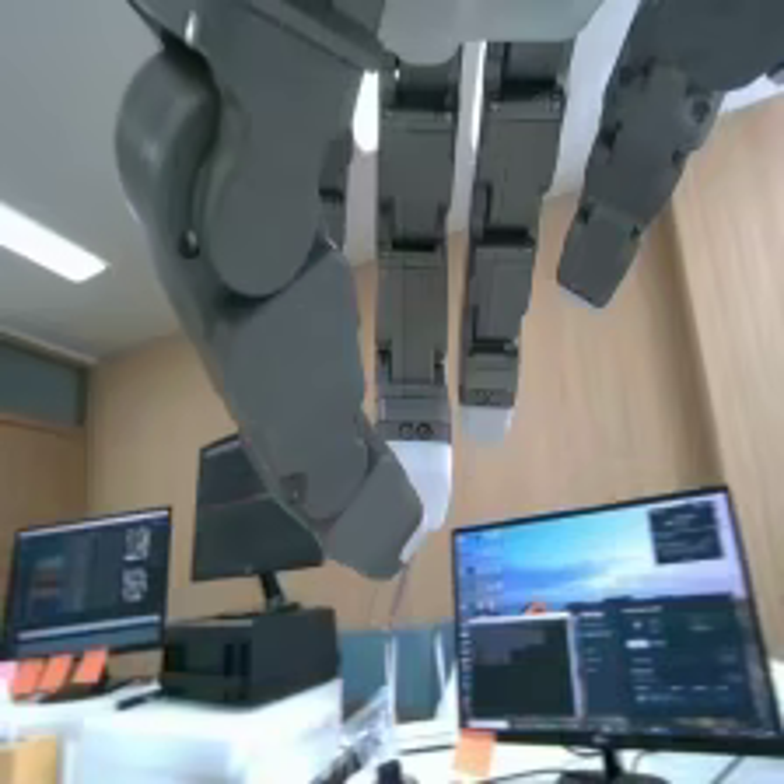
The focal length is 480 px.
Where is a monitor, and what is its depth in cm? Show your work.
Location: (635, 624)
Opposite edges: (460, 662), (754, 617)
Span in pixels = √((754 − 460)² + (662 − 617)²) = 297 px
Actual span ≈ 52.2 cm
Depth = focal length × actual span / span in pixels = 480 × 52.2 / 297 = 84.4 cm
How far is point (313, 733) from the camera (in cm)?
116.2
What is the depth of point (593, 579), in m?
0.918
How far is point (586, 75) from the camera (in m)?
2.608
